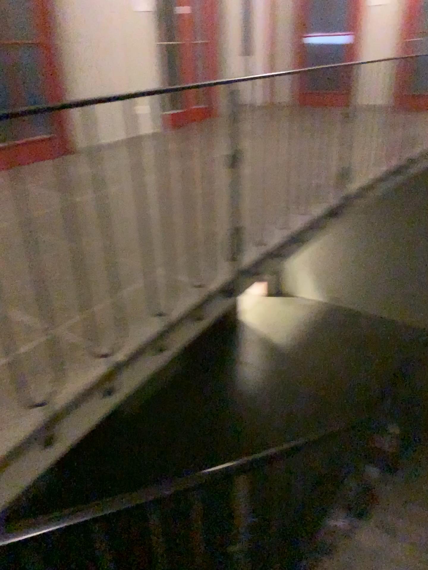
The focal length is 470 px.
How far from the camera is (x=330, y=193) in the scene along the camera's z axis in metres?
3.68

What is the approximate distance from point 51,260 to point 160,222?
31.0 inches

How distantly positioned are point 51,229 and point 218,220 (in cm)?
110

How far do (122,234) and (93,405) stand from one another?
1543 millimetres

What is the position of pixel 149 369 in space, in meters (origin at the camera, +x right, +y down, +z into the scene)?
(-0.23, 0.33, 1.71)

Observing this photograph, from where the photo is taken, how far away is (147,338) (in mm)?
1885

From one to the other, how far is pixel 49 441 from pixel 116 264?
1.12m

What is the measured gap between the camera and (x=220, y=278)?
240cm

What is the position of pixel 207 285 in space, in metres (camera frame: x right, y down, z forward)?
(-0.03, 0.03, 2.33)

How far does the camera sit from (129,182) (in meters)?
4.07

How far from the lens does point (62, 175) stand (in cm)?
447

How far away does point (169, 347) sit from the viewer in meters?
1.83

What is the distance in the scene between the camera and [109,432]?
5.54 feet

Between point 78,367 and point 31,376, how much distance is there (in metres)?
0.19

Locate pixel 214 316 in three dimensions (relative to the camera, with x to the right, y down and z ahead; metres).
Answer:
(0.00, 0.16, 2.03)

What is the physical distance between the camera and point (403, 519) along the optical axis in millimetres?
3191

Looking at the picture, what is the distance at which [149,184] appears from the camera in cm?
398
